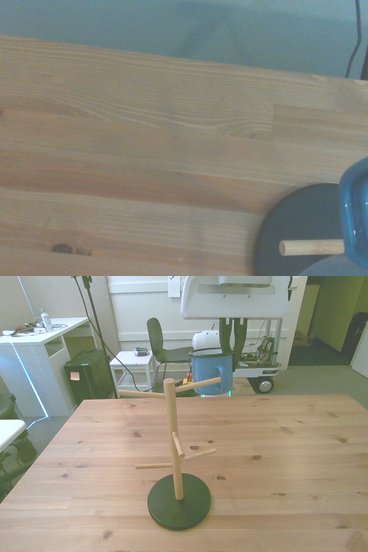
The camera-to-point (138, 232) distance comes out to 46 cm.
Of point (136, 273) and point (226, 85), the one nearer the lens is point (136, 273).
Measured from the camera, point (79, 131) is 49 cm away.
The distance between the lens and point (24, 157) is 48 cm.
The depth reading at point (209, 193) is 47 cm.
